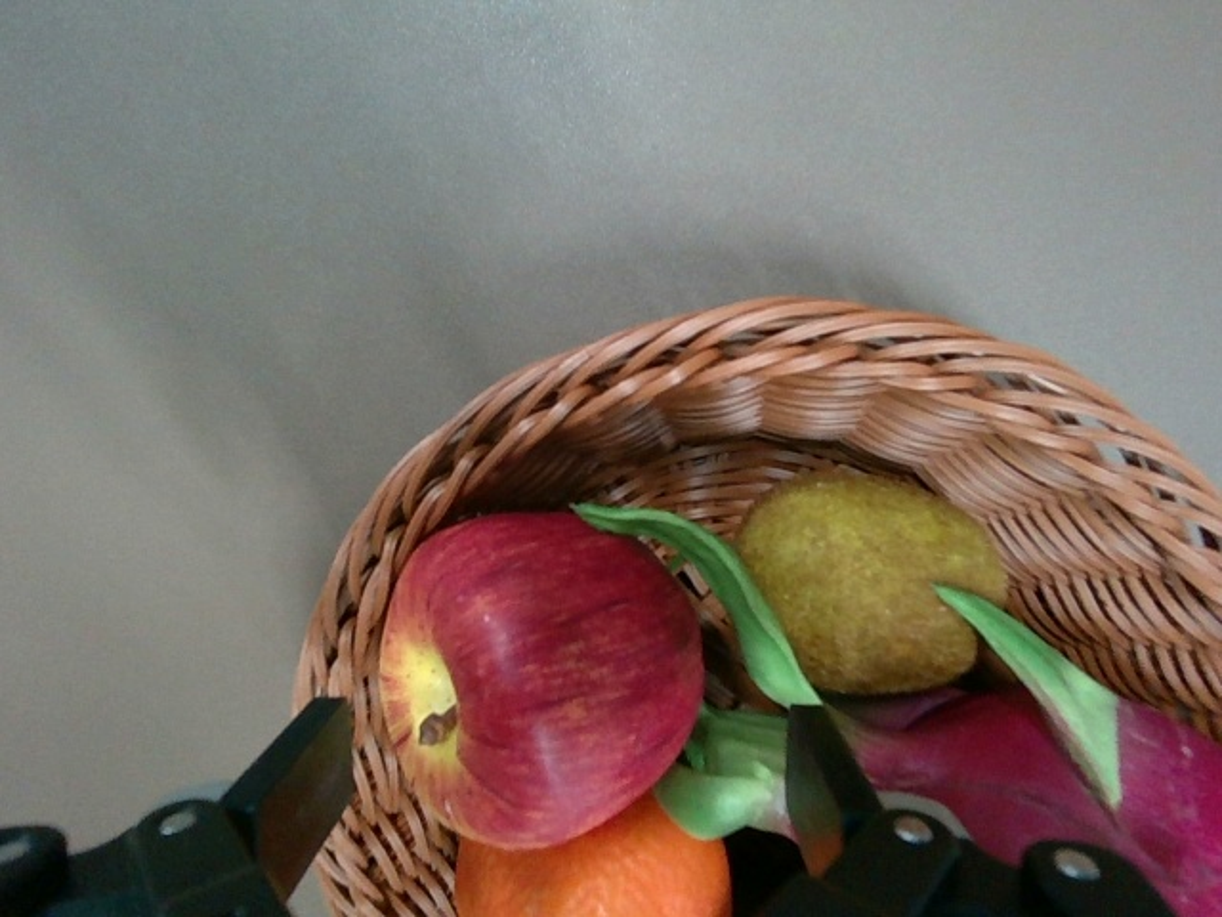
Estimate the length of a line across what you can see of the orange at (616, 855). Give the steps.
Real size ≈ 6.9 cm
Opposite edges: (459, 855), (726, 855)
Apparent size = 726 - 459 = 267 px
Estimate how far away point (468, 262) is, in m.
0.222
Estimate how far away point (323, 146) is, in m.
0.218
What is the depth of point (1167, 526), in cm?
16.0
